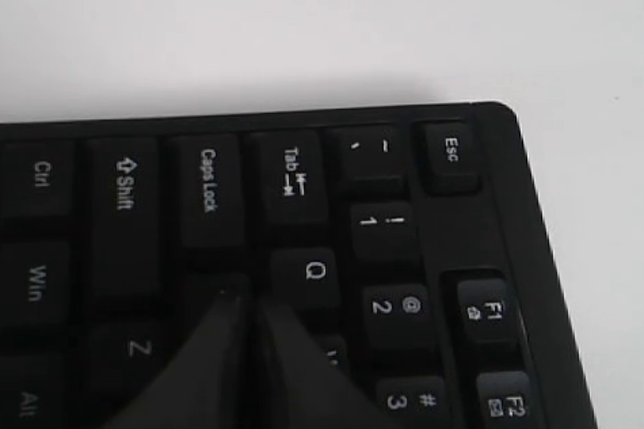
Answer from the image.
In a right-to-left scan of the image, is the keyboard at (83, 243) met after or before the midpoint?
after

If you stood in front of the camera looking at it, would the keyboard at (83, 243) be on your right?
yes

